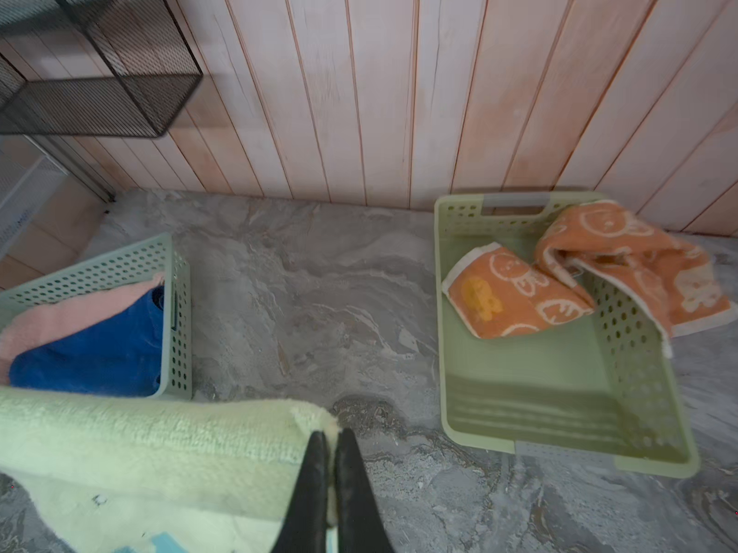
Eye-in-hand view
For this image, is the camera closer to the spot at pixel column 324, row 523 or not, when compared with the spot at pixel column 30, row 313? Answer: yes
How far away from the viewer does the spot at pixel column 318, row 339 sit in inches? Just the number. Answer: 18.1
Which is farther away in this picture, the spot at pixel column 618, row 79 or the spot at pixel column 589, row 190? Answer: spot at pixel column 589, row 190
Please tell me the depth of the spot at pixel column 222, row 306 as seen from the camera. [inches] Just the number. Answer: 19.6
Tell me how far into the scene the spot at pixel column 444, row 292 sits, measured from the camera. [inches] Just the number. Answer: 18.2
